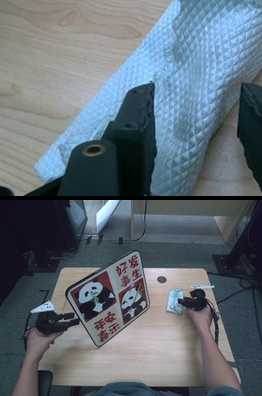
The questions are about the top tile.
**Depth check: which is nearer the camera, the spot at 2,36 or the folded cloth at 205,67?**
folded cloth at 205,67

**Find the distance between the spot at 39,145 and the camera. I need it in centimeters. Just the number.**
15.6

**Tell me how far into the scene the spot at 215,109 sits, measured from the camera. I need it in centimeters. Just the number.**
8.6

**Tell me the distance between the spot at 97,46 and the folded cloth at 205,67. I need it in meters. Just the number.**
0.097

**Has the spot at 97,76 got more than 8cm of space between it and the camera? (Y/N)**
Y

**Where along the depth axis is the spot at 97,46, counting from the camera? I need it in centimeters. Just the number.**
17.2

